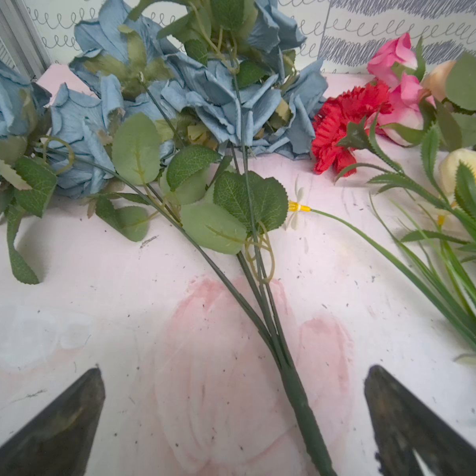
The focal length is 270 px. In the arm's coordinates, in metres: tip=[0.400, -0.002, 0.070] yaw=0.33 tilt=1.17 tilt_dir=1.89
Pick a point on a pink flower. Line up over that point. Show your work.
Pink flower: pixel (394, 52)
Where the gripper would land: (233, 408)
Offset right in the image ≈ 0.174 m
Offset up in the image ≈ 0.302 m
Image right, in the arm's axes = (cos(yaw), sin(yaw)) = (cos(0.33), sin(0.33)) = (0.946, 0.324)
Image up, in the arm's axes = (-sin(yaw), cos(yaw)) = (-0.324, 0.946)
Move = offset right × image right + offset up × image up = 0.174 × (0.946, 0.324) + 0.302 × (-0.324, 0.946) = (0.067, 0.342) m
Target = tip + move = (0.400, -0.002) + (0.067, 0.342) = (0.467, 0.340) m
Distance to move = √(0.067² + 0.342²) = 0.349 m
Lined up before the move (within 0.02 m)? 0.349 ≥ 0.02, so no
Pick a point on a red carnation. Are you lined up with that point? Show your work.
Red carnation: pixel (344, 110)
Where the gripper would land: (233, 408)
Offset right in the image ≈ 0.083 m
Offset up in the image ≈ 0.172 m
Image right, in the arm's axes = (cos(yaw), sin(yaw)) = (cos(0.33), sin(0.33)) = (0.946, 0.324)
Image up, in the arm's axes = (-sin(yaw), cos(yaw)) = (-0.324, 0.946)
Move = offset right × image right + offset up × image up = 0.083 × (0.946, 0.324) + 0.172 × (-0.324, 0.946) = (0.023, 0.190) m
Target = tip + move = (0.400, -0.002) + (0.023, 0.190) = (0.423, 0.188) m
Distance to move = √(0.023² + 0.190²) = 0.191 m
Lined up (within 0.02 m)? 0.191 ≥ 0.02, so no
